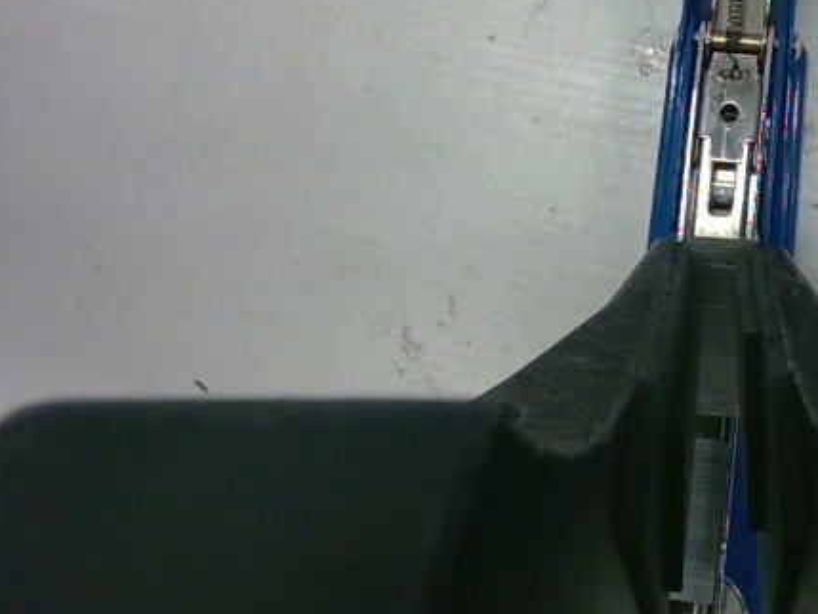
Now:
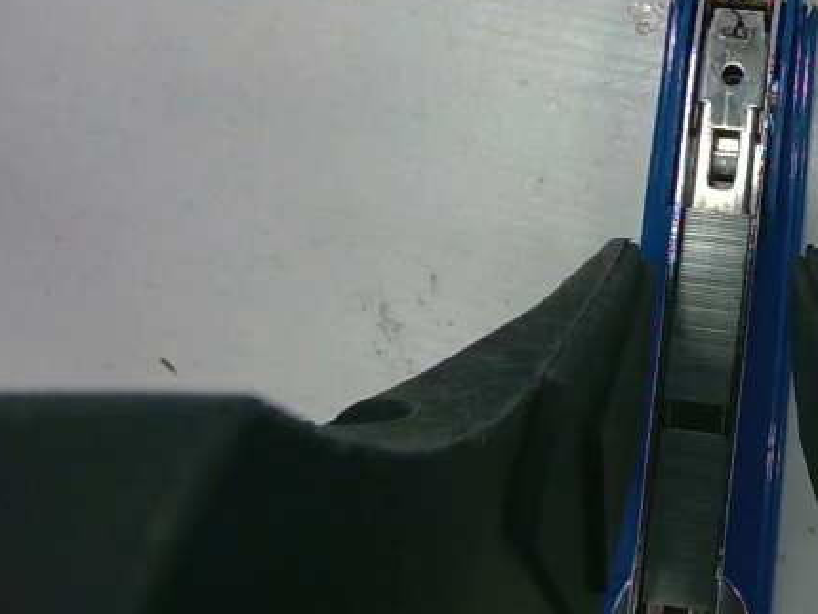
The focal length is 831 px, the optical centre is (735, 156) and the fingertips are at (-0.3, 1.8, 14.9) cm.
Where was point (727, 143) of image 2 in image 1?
[725, 175]
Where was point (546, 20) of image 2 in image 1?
[556, 62]
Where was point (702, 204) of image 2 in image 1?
[703, 231]
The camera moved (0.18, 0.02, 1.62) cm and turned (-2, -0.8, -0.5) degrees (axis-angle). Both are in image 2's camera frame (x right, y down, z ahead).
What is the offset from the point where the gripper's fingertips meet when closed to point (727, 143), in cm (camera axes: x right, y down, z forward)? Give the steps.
In image 1: (725, 175)
Lens distortion: small
With the camera's turn undone = (725, 175) rotated by (2, 0.8, 0.5) degrees = (737, 146)
Disparity in x = 737 - 727 = 10 px
Pixels from centre = 737 - 735 = 2 px
Depth = (focal length * move right - pixels from centre * move ahead) / disparity = (831 * 0.18 - 2 * 1.62) / 10 = (149.58 - 3.24) / 10 = 146.34 / 10 = 14.6 cm
Right of the camera = (x - centre x) * depth / focal length = (727 - 735) * 14.6 / 831 = -0.1 cm
Down from the camera = (y - centre y) * depth / focal length = (143 - 156) * 14.6 / 831 = -0.2 cm
From the fingertips = (right, down, depth) - fingertips = (-0.1, -0.2, 14.6) - (-0.3, 1.8, 14.9) = (0.2, -2.0, -0.3) cm
Between the fingers? maybe
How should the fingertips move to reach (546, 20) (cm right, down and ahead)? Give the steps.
In image 1: (556, 62)
Lens distortion: small
With the camera's turn undone = (556, 62) rotated by (2, 0.8, 0.5) degrees = (568, 31)
Disparity in x = 568 - 546 = 22 px
Pixels from centre = 568 - 735 = -167 px
Depth = (focal length * move right - pixels from centre * move ahead) / disparity = (831 * 0.18 - (-167) * 1.62) / 22 = (149.58 - (-270.54)) / 22 = 420.12 / 22 = 19.1 cm
Right of the camera = (x - centre x) * depth / focal length = (546 - 735) * 19.1 / 831 = -4.3 cm
Down from the camera = (y - centre y) * depth / focal length = (20 - 156) * 19.1 / 831 = -3.1 cm
From the fingertips = (right, down, depth) - fingertips = (-4.3, -3.1, 19.1) - (-0.3, 1.8, 14.9) = (-4.0, -4.9, 4.2) cm
Between the fingers? no
